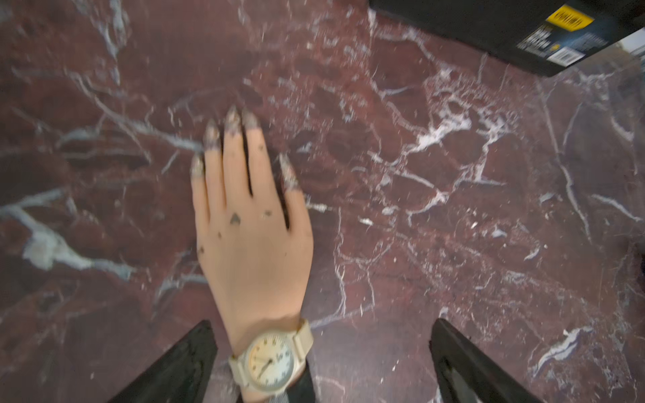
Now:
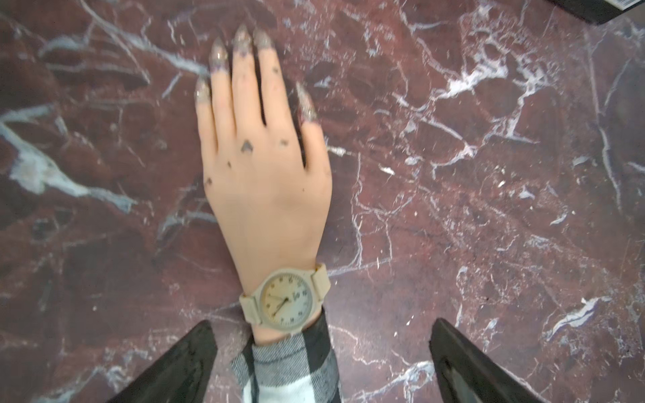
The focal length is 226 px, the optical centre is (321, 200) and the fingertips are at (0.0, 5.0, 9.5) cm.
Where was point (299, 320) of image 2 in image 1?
[282, 380]
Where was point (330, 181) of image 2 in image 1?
[311, 242]
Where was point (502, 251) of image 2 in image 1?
[480, 289]
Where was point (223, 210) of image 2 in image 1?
[214, 277]
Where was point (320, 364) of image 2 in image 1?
out of view
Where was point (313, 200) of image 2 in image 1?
[295, 262]
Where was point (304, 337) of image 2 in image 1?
[288, 396]
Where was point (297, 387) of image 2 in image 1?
out of view
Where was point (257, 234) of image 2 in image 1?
[244, 298]
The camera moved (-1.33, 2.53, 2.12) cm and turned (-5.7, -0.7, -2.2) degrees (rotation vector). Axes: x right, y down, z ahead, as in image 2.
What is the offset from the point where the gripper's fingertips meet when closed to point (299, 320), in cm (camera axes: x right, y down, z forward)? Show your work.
In image 1: (282, 380)
Lens distortion: small, but non-square pixels can throw off triangulation
Depth ≈ 12.5 cm
Right of the camera ≈ -1.2 cm
Down from the camera ≈ 6.2 cm
From the fingertips = (right, down, depth) - fingertips = (-1.2, 6.2, 12.5) - (0.0, 5.0, 9.5) = (-1.2, 1.2, 3.0) cm
Between the fingers? no
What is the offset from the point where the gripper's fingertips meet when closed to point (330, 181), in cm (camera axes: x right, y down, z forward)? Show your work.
In image 1: (311, 242)
Lens distortion: small, but non-square pixels can throw off triangulation
Depth ≈ 16.1 cm
Right of the camera = (x - centre x) × depth / focal length = (330 - 321) × 16.1 / 226 = 0.6 cm
Down from the camera = (y - centre y) × depth / focal length = (181 - 200) × 16.1 / 226 = -1.4 cm
From the fingertips = (right, down, depth) - fingertips = (0.6, -1.4, 16.1) - (0.0, 5.0, 9.5) = (0.6, -6.4, 6.6) cm
Between the fingers? no
